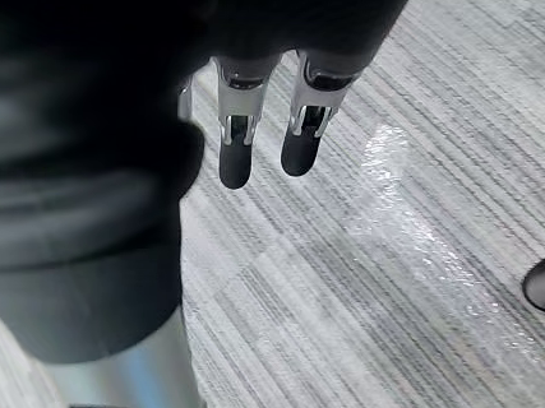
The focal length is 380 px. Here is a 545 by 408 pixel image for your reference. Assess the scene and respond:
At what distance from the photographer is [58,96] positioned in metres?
0.042

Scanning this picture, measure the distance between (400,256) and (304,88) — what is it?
506 mm

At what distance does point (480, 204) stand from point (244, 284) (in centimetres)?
34.3

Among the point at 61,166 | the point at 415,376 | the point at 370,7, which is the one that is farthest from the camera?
the point at 415,376

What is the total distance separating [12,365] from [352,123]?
2.978 feet

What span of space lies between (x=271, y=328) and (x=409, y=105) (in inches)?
15.23

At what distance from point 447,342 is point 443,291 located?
0.222ft

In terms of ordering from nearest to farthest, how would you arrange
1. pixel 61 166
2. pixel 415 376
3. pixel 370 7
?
pixel 61 166 → pixel 370 7 → pixel 415 376

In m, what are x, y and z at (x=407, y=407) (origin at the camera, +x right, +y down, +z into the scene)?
(0.174, 0.266, 0.518)

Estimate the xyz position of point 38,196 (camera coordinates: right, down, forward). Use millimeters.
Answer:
(-29, -1, 45)

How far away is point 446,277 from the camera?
56.8cm

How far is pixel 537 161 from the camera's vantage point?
0.564 meters

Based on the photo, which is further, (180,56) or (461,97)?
(461,97)

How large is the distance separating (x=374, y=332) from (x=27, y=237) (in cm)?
54.6

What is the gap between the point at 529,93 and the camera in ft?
1.914

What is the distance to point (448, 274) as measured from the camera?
1.862ft

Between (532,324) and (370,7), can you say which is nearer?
(370,7)

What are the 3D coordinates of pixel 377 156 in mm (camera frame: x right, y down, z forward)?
(151, -69, 622)

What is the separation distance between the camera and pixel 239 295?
616 millimetres

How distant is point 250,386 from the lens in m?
0.586

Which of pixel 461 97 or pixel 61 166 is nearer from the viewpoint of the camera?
pixel 61 166

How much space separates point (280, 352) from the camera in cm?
57.6

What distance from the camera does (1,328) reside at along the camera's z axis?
2.738ft
